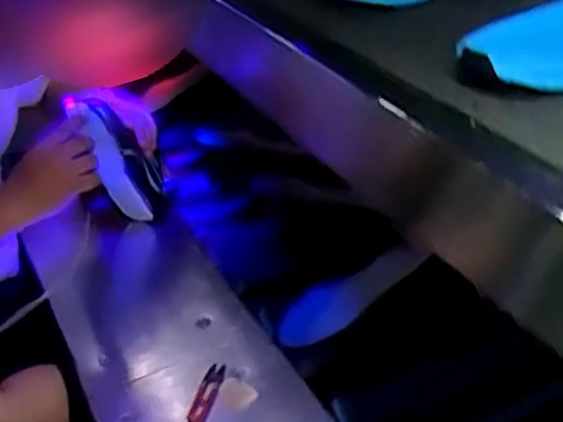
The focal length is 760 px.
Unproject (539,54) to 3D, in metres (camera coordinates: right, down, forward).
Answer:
(0.204, -0.125, 0.617)

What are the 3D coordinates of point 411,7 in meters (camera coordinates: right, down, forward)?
(0.141, -0.221, 0.829)

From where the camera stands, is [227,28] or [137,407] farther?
[227,28]

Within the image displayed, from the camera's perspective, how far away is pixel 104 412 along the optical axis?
912 millimetres

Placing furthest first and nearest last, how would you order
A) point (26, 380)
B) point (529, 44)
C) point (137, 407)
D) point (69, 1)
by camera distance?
point (69, 1), point (26, 380), point (137, 407), point (529, 44)

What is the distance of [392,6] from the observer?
820mm

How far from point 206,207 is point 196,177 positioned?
0.10 meters

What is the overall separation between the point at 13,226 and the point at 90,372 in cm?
22.1

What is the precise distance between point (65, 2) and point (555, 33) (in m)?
1.02

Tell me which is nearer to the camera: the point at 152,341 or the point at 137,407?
the point at 137,407

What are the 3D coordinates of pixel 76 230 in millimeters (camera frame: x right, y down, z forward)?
(-290, 28, 1055)

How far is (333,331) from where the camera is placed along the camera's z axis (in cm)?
106.0

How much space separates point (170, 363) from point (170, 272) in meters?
0.20

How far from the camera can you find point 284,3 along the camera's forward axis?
3.609ft

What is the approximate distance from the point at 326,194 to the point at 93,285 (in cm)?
41.1

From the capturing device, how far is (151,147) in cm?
110.3

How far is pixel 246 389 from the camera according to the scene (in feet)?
3.05

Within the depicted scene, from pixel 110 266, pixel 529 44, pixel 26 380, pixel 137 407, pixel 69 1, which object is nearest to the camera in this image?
pixel 529 44

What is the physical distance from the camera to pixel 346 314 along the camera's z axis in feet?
3.49

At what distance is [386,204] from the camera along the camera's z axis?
1.26 m

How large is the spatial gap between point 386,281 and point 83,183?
436 mm

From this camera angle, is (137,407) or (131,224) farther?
(131,224)

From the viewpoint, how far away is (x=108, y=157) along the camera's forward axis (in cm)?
109.1
